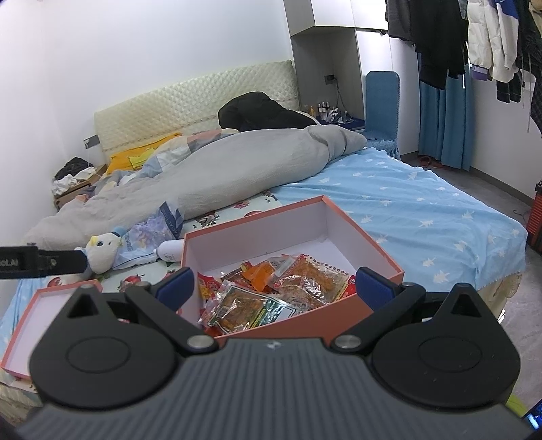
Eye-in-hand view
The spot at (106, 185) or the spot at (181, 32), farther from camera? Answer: The spot at (181, 32)
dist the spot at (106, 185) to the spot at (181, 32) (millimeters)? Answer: About 1465 mm
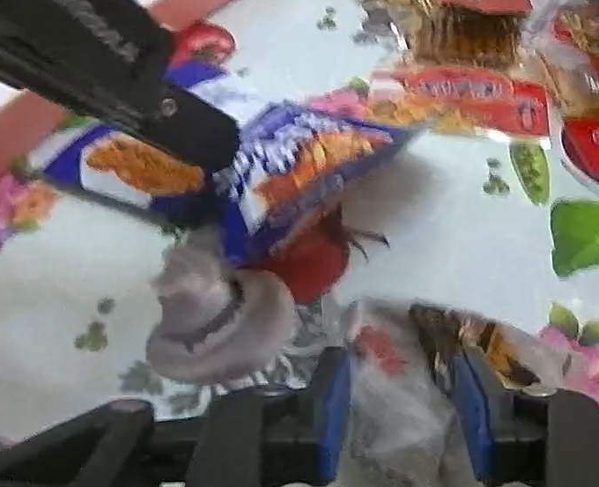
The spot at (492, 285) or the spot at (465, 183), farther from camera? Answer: The spot at (465, 183)
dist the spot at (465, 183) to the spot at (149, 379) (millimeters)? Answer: About 163 mm
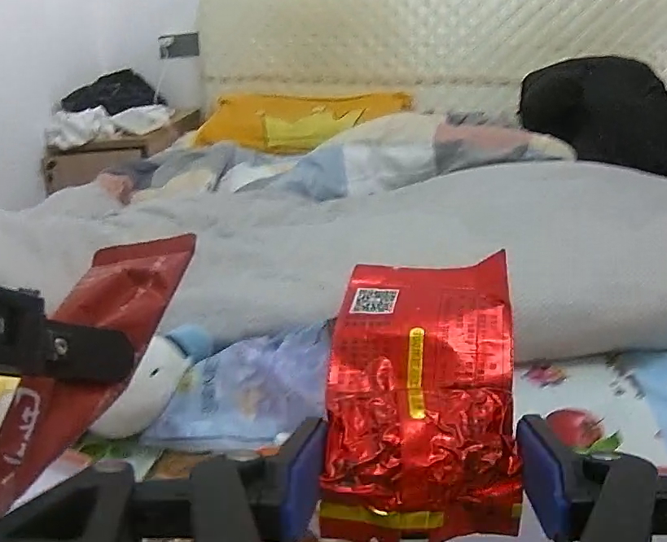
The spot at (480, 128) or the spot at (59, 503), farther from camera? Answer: The spot at (480, 128)
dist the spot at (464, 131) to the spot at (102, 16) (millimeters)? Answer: About 1722 mm
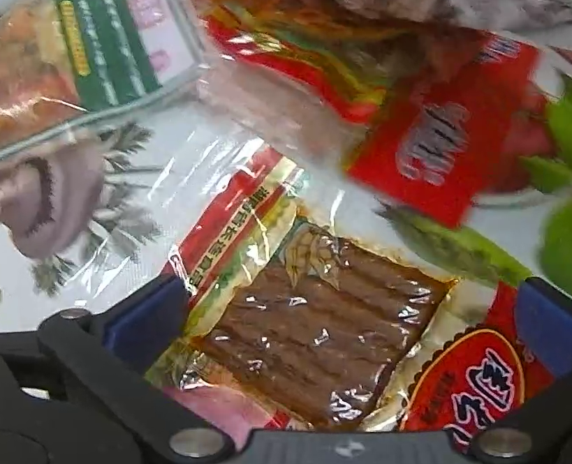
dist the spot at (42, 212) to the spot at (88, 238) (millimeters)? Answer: About 24 mm
